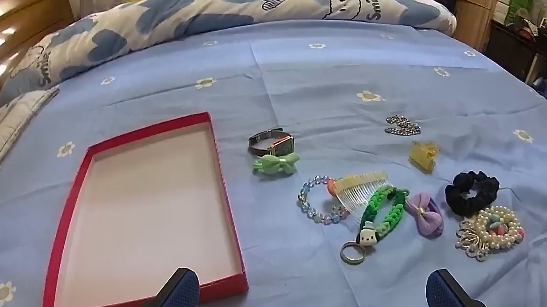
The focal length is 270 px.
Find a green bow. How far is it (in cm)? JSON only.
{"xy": [270, 164], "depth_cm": 30.6}
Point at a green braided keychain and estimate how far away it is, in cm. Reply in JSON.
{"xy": [370, 234], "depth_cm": 24.4}
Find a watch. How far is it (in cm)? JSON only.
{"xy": [282, 146], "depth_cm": 34.3}
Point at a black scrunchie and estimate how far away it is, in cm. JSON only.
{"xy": [464, 206], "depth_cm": 27.0}
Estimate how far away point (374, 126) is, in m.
0.410
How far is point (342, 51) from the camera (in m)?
0.657
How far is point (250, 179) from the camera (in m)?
0.315
